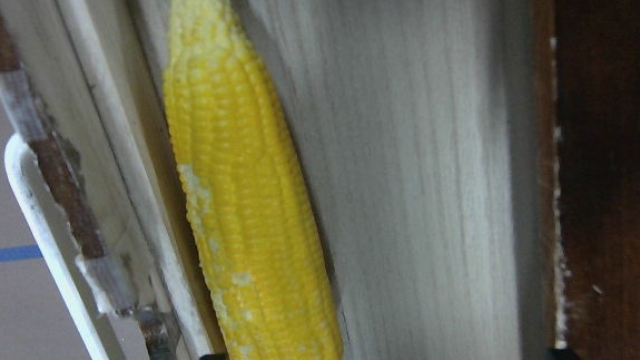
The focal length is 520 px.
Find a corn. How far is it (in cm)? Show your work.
Position in the image: (248, 212)
Endpoints: (187, 198), (299, 167)
Span in pixels = sqrt((299 - 187)^2 + (198 - 167)^2) = 116 px
True span ≈ 4.2 cm
Depth = focal length * true span / span in pixels = 520 * 4.2 / 116 = 18.8 cm
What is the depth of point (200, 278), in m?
0.205
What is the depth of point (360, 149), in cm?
21.8
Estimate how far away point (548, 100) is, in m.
0.165
